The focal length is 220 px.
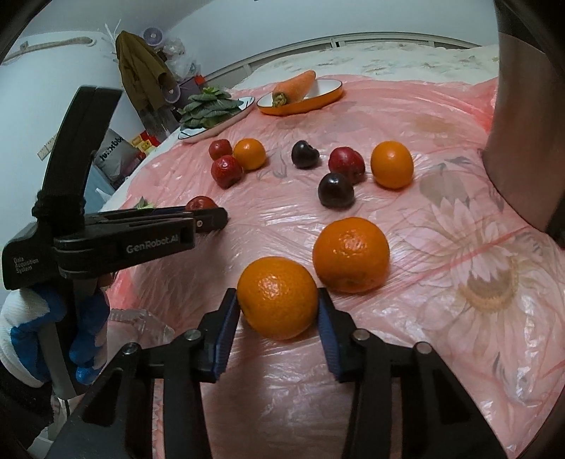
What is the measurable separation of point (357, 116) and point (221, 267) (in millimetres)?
250

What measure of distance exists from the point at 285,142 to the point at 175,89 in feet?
6.27

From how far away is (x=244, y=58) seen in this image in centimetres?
144.6

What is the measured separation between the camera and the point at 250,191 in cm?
21.3

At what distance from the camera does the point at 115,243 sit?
3.10 inches

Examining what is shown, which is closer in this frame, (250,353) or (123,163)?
(250,353)

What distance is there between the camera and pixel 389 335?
9.0 centimetres

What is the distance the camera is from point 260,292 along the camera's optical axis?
9.9 cm

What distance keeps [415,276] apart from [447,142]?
0.578ft

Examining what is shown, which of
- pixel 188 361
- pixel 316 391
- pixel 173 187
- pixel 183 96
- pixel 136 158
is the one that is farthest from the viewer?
pixel 183 96

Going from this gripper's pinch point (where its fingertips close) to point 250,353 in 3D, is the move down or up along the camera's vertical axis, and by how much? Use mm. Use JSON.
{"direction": "down", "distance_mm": 29}

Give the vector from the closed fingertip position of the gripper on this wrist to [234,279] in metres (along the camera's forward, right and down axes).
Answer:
(0.021, -0.031, -0.006)

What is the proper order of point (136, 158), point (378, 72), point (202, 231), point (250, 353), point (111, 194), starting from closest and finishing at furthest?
point (250, 353)
point (202, 231)
point (378, 72)
point (111, 194)
point (136, 158)

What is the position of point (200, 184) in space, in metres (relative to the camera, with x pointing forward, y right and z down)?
(0.249, -0.093, -0.064)

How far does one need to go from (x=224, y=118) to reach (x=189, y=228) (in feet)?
1.15

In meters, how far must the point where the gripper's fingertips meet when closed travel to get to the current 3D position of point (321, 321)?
0.04

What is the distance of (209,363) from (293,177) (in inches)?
7.09

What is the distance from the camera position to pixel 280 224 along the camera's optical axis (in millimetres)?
169

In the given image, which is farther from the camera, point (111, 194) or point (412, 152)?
point (111, 194)

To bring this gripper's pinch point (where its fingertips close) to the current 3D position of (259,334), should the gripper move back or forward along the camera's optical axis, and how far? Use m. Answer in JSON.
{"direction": "back", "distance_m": 0.022}

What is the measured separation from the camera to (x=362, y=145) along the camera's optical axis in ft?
0.65

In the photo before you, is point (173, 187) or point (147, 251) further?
point (173, 187)

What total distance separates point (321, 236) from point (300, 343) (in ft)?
0.19

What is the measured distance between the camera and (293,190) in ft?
0.63

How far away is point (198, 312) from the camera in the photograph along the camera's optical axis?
144mm

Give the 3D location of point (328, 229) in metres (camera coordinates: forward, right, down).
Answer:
(0.116, 0.028, -0.004)

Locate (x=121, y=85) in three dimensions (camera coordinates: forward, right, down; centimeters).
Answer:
(110.5, -128.1, -124.7)
